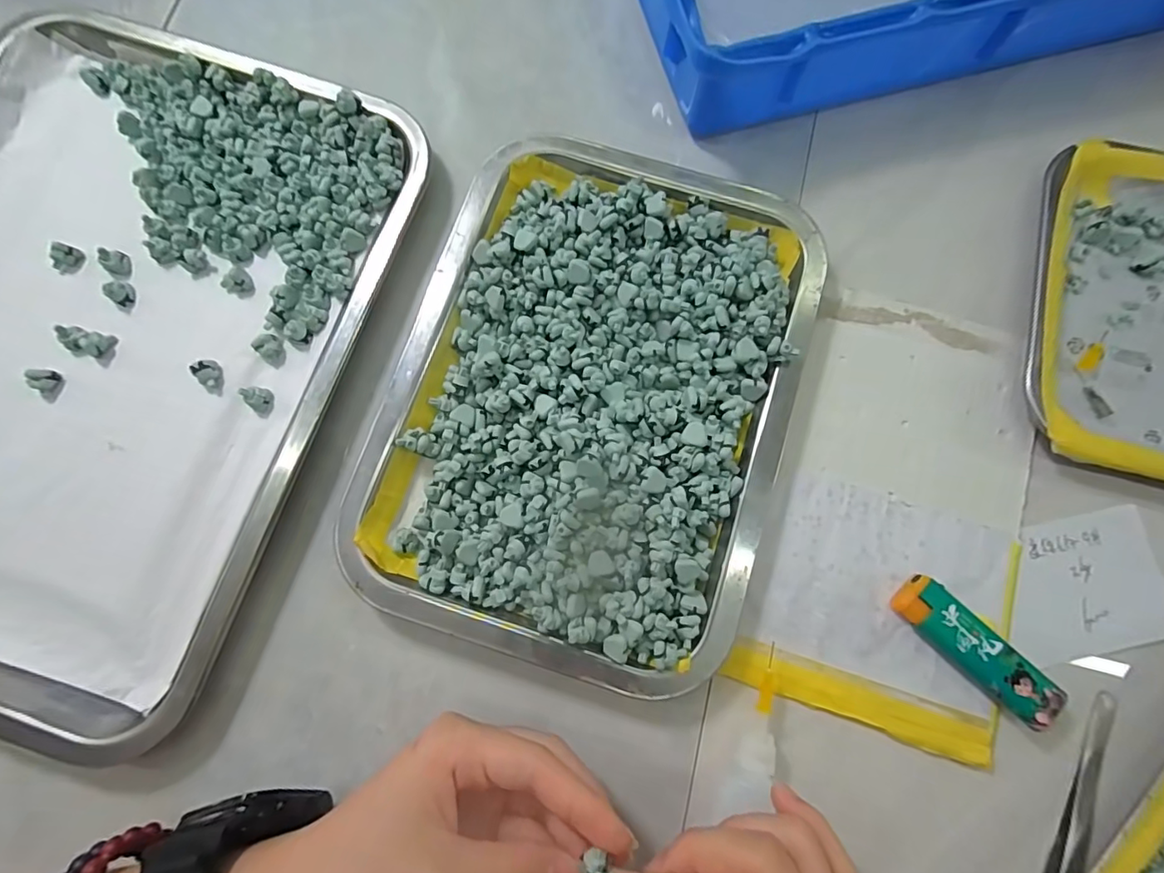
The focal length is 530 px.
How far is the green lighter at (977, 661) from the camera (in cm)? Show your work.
Opposite edges: (902, 584), (1054, 718)
Actual size: about 9.5 cm
Apparent size = sqrt((1054 - 902)^2 + (718 - 584)^2) = 203 px
Distance = focal length * actual size / apparent size = 530 * 9.5 / 203 = 24.8 cm
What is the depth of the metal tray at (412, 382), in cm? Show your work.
Opposite edges: (663, 162), (516, 659)
Actual size: about 26.2 cm
Apparent size = sqrt((663 - 516)^2 + (659 - 162)^2) = 518 px
Distance = focal length * actual size / apparent size = 530 * 26.2 / 518 = 26.8 cm
